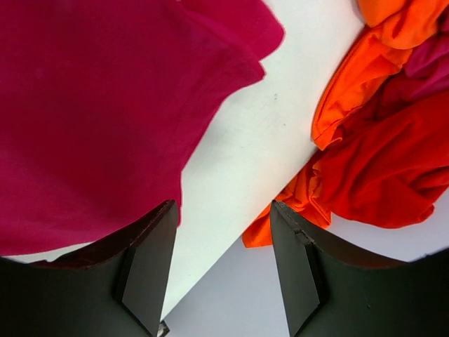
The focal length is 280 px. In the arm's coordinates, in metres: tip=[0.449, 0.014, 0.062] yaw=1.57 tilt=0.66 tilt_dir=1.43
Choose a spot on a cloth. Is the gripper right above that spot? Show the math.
Cloth: pixel (114, 86)
Where the gripper would land: (179, 156)
Offset right in the image ≈ -0.020 m
Offset up in the image ≈ 0.061 m
Image right, in the arm's axes = (cos(yaw), sin(yaw)) = (cos(1.57), sin(1.57)) = (0.001, 1.000)
Image up, in the arm's axes = (-sin(yaw), cos(yaw)) = (-1.000, 0.001)
Move = offset right × image right + offset up × image up = -0.020 × (0.001, 1.000) + 0.061 × (-1.000, 0.001) = (-0.061, -0.020) m
Target = tip + move = (0.449, 0.014) + (-0.061, -0.020) = (0.388, -0.006) m
Length of the move = √((-0.061)² + (-0.020)²) = 0.064 m
Lined up (within 0.02 m)? 0.064 ≥ 0.02, so no
